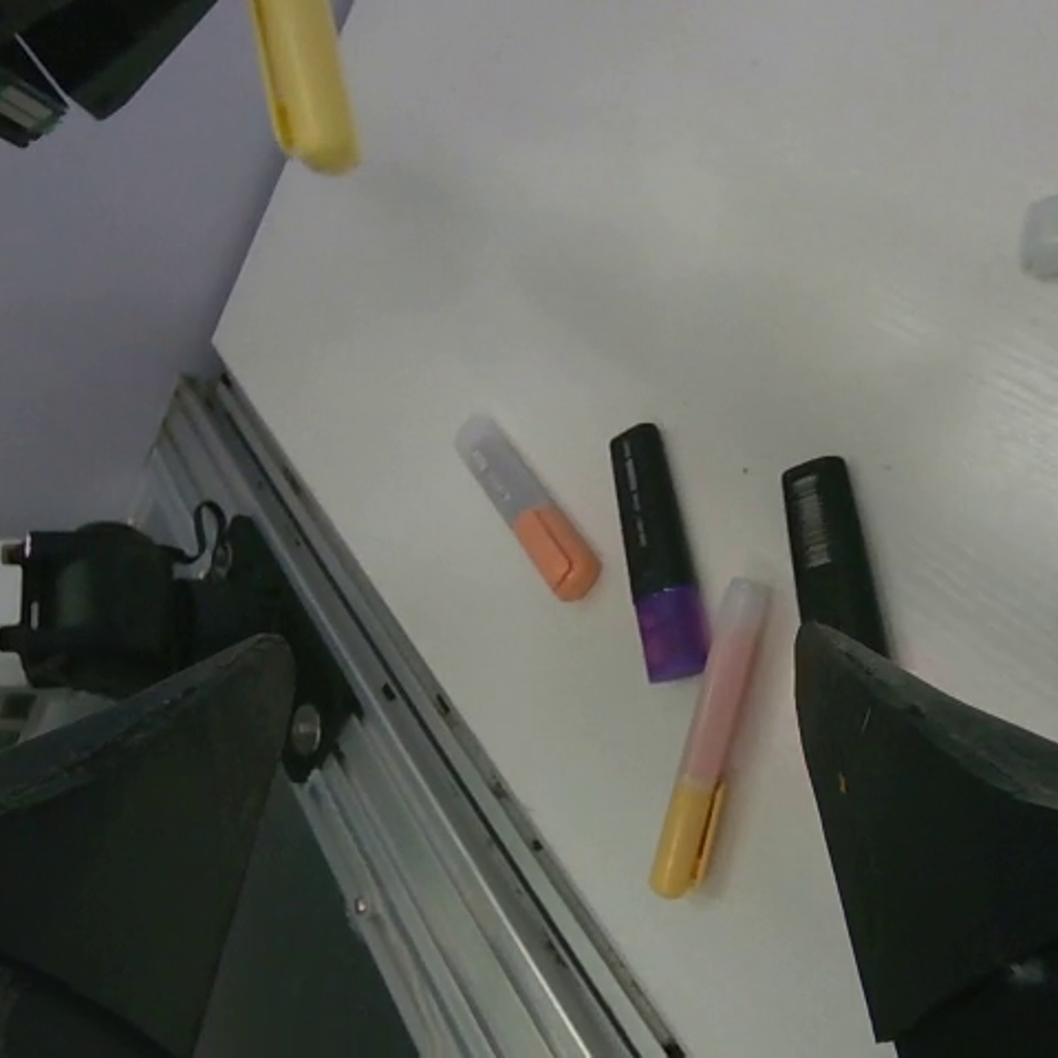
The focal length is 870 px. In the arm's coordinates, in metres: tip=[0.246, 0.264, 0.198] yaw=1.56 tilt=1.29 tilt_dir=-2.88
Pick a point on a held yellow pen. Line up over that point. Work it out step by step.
Held yellow pen: pixel (303, 84)
Going straight down, the gripper lands at: (935, 715)
Offset right in the image ~ -0.044 m
Offset up in the image ~ 0.131 m
Image right, in the arm's axes = (cos(yaw), sin(yaw)) = (cos(1.56), sin(1.56)) = (0.011, 1.000)
Image up, in the arm's axes = (-sin(yaw), cos(yaw)) = (-1.000, 0.011)
Move = offset right * image right + offset up * image up = -0.044 * (0.011, 1.000) + 0.131 * (-1.000, 0.011) = (-0.131, -0.043) m
Target = tip + move = (0.246, 0.264) + (-0.131, -0.043) = (0.115, 0.221) m
Distance to move = sqrt((-0.131)**2 + (-0.043)**2) = 0.138 m
Lined up already (within 0.02 m)? 0.138 >= 0.02, so no
